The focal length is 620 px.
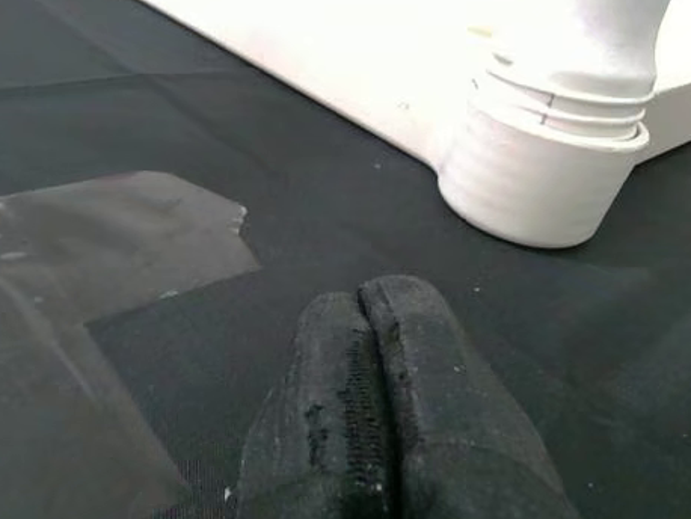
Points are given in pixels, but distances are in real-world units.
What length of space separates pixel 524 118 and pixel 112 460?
0.448 ft

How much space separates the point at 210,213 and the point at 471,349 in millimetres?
118

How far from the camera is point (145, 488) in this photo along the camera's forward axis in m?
0.10

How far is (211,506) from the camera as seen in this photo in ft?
0.35

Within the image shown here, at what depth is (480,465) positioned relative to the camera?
6.0 cm

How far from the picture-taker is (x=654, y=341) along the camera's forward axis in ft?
0.56

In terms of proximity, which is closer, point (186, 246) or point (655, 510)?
point (655, 510)

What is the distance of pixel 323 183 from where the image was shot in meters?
0.21

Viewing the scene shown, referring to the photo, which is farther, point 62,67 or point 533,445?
point 62,67

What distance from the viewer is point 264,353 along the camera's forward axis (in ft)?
0.45

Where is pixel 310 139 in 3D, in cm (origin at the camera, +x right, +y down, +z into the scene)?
(-1.3, -4.5, 23.3)

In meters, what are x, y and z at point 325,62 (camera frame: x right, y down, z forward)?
(-0.008, -0.081, 0.251)

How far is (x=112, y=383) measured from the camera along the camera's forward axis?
0.12m

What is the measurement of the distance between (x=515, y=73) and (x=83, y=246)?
0.411ft

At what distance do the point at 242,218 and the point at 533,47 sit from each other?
95mm

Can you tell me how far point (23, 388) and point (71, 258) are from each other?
0.04m

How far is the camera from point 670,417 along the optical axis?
0.15 metres

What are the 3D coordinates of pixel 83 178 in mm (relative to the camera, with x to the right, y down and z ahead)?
(-77, -24, 179)

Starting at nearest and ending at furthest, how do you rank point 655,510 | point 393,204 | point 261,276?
point 655,510 < point 261,276 < point 393,204

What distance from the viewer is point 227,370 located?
0.13 meters

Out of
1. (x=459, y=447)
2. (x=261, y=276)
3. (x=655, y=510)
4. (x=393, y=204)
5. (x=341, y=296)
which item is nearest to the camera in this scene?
(x=459, y=447)

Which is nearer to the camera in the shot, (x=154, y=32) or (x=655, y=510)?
(x=655, y=510)
